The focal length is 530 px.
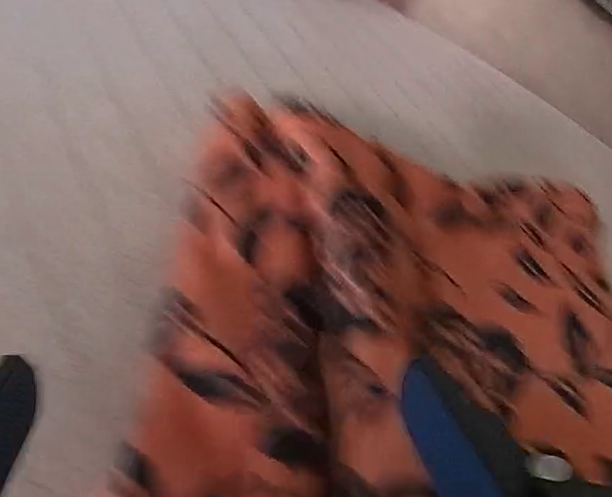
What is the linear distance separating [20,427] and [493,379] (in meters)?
0.17

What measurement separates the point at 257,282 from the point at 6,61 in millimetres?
184

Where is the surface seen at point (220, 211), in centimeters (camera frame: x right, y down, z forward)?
(-3.4, -1.4, 20.5)

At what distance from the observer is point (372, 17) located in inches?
18.54

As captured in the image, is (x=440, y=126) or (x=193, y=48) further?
(x=440, y=126)

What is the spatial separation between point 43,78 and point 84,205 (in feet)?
0.29

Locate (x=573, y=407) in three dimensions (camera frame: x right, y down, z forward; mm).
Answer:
(120, 69, 204)

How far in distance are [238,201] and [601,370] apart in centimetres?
19.1

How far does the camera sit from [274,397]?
16.6cm

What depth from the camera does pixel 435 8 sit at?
1.797ft

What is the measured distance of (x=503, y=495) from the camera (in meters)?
0.07

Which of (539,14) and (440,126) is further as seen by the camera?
(539,14)

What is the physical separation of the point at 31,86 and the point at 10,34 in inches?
1.96

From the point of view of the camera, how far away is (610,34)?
1.758 ft

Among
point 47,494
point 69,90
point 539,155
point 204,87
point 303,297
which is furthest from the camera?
point 539,155

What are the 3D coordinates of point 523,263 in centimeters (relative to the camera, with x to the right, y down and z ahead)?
(11.1, 0.9, 25.2)

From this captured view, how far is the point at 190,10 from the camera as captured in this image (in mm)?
333

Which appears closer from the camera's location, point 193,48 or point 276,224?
point 276,224

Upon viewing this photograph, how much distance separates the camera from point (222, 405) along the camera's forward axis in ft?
0.52

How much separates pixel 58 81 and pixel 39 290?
12.6 cm

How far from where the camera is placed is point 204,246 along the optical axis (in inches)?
7.67

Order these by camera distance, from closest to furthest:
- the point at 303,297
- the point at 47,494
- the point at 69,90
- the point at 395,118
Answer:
the point at 47,494 < the point at 303,297 < the point at 69,90 < the point at 395,118

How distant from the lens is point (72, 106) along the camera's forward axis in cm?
23.7
